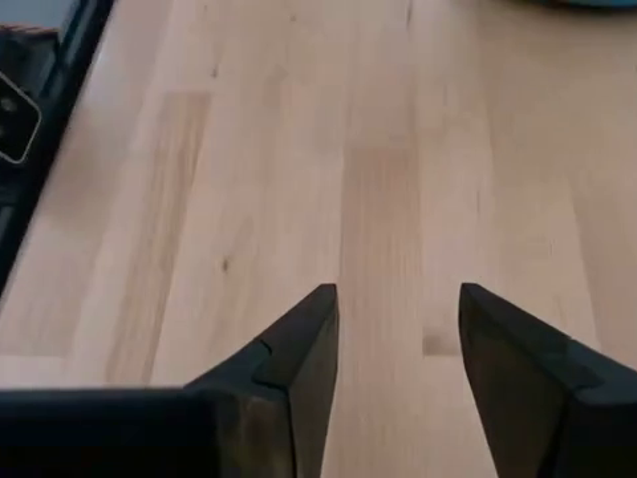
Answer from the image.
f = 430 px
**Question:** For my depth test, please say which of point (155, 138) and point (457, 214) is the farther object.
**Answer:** point (155, 138)

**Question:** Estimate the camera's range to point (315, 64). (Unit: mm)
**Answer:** 303 millimeters

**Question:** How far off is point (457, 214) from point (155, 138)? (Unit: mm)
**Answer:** 195 millimeters

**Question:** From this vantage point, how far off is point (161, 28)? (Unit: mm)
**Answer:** 328 millimeters

